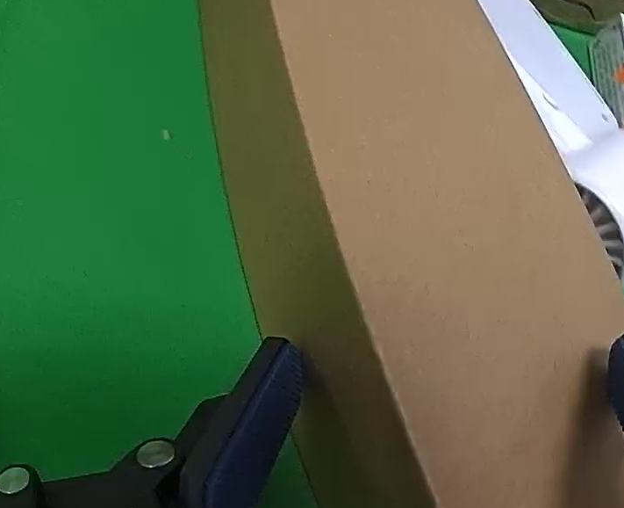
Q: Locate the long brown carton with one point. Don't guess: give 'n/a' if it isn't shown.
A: (x=402, y=162)
